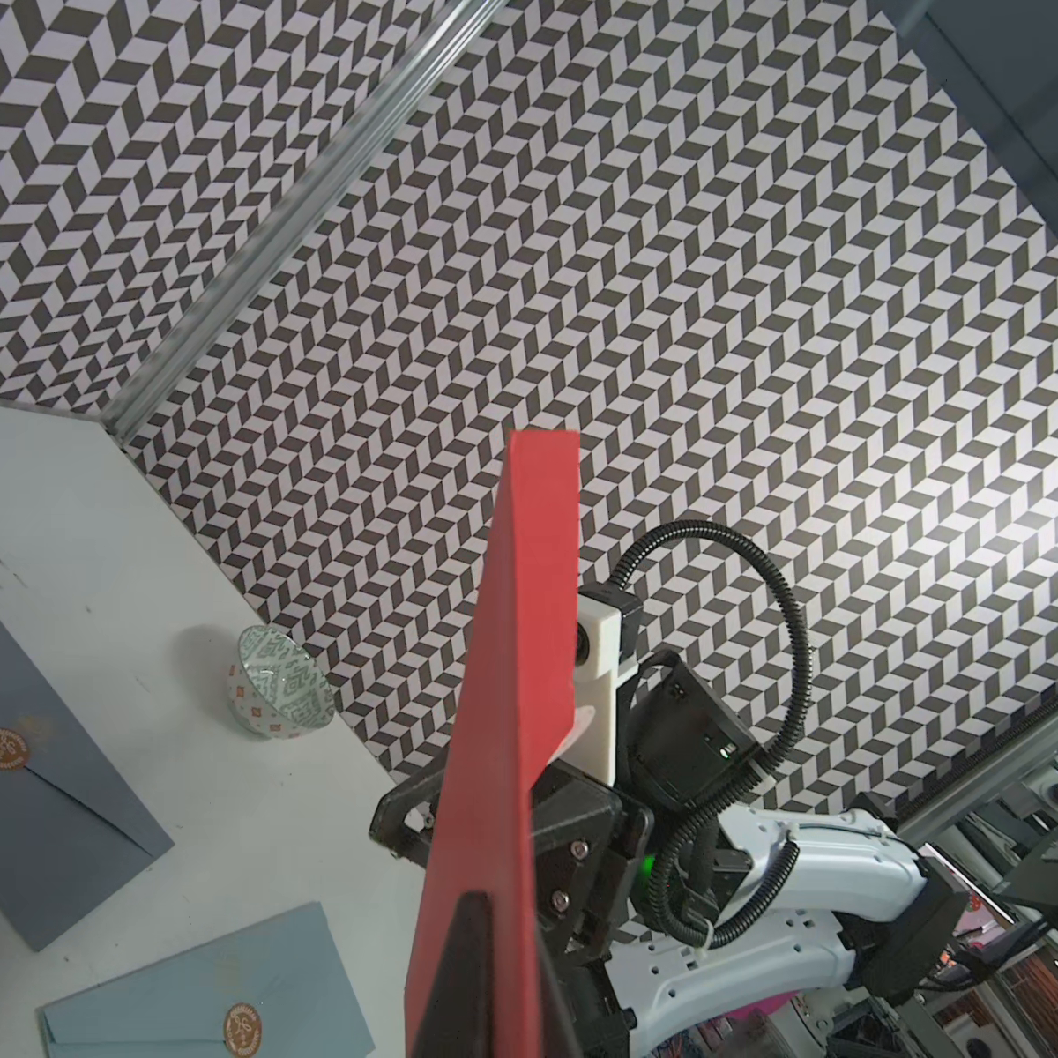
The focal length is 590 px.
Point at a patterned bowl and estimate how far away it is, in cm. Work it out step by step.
Location: (279, 714)
Endpoints: (237, 651), (316, 729)
Size in pixels = sqrt((316 - 237)^2 + (729 - 651)^2) = 111 px
Actual size: about 10.4 cm
Distance from the camera = focal length * actual size / size in pixels = 590 * 10.4 / 111 = 55.3 cm
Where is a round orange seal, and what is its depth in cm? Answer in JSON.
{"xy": [2, 747], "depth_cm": 38.2}
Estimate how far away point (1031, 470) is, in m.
0.668
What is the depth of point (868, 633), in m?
0.711
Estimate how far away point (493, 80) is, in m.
0.677
